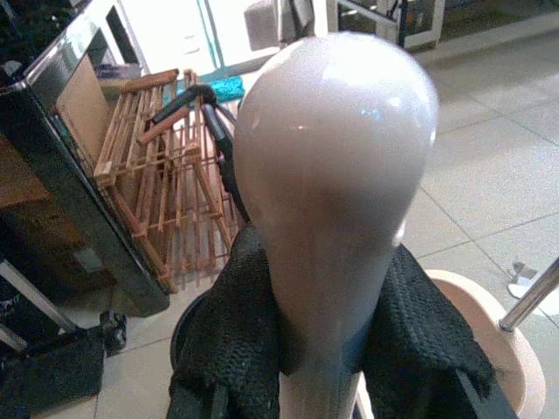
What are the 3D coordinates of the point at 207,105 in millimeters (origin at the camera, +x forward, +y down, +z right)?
(1031, -301, -218)

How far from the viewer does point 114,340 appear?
0.951 metres

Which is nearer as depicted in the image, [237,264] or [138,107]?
[237,264]

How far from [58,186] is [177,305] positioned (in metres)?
0.476

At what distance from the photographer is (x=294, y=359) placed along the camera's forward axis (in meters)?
0.072

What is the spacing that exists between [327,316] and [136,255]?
3.082 feet

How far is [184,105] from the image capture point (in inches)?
37.51

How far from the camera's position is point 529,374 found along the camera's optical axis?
425mm

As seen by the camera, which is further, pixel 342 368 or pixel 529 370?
pixel 529 370

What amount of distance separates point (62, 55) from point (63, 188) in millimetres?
314

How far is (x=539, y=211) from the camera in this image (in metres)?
1.080

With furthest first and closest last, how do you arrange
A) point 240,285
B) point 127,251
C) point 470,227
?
point 470,227 → point 127,251 → point 240,285

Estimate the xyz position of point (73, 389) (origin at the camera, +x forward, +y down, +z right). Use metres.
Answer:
(0.870, 0.440, -0.511)

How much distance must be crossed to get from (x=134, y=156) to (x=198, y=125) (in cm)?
16.9

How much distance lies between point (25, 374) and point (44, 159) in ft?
1.955

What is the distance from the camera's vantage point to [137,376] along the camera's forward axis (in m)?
0.899

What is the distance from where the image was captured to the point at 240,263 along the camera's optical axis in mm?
70

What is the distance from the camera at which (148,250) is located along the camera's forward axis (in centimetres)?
94.0

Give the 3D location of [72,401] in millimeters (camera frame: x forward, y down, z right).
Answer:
(865, 465, -511)

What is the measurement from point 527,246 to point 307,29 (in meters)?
1.640

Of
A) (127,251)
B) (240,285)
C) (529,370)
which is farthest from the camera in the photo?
(127,251)

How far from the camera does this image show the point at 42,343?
928 mm

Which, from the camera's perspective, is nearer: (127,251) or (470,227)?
(127,251)
